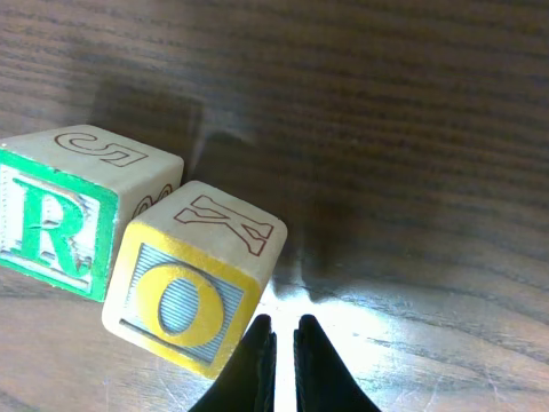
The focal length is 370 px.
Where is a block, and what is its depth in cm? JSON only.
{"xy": [73, 177], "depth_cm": 7.2}
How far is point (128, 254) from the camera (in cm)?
7.5
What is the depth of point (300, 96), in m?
0.088
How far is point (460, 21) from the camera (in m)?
0.077
